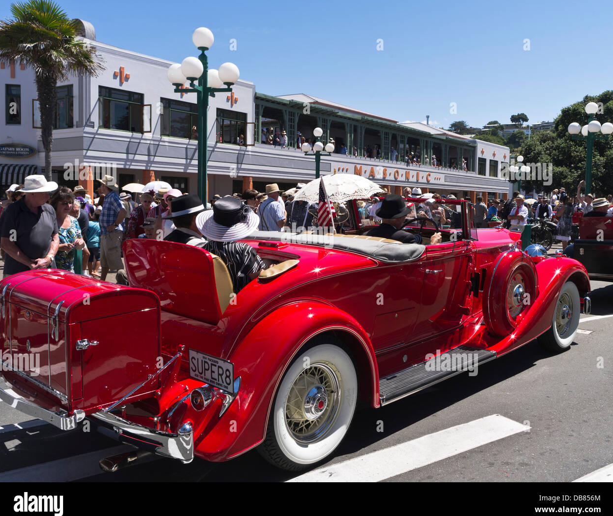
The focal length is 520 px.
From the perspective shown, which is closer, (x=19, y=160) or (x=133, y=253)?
(x=133, y=253)

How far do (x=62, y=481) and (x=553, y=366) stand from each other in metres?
4.48

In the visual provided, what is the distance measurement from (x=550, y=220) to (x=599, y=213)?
10959 millimetres

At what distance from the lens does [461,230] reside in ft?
16.3

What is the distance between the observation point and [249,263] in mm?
3333

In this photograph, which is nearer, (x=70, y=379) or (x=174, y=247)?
(x=70, y=379)

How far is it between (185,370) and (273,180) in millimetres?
26228

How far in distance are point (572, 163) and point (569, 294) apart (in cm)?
3672

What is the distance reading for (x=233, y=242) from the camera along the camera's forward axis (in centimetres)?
345

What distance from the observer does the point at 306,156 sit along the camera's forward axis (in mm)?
30118

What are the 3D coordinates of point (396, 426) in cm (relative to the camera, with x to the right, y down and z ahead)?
(67, 125, 389)

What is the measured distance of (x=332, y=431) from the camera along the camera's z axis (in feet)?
11.0

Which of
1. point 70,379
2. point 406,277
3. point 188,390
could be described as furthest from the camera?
point 406,277

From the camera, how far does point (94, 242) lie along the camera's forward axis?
28.6ft

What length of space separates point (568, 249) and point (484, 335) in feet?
14.8

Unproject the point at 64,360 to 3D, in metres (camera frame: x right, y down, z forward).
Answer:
(-1.17, 0.49, 2.52)

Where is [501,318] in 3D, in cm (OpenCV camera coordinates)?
(176, 54, 472)

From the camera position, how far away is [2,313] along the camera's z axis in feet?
10.2

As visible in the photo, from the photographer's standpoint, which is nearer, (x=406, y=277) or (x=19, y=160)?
(x=406, y=277)

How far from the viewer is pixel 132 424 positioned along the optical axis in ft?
9.09

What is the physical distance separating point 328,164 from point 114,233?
78.3 ft

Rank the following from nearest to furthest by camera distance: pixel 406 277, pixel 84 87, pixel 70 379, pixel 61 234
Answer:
pixel 70 379 < pixel 406 277 < pixel 61 234 < pixel 84 87

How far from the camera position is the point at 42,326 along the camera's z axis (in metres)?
2.69
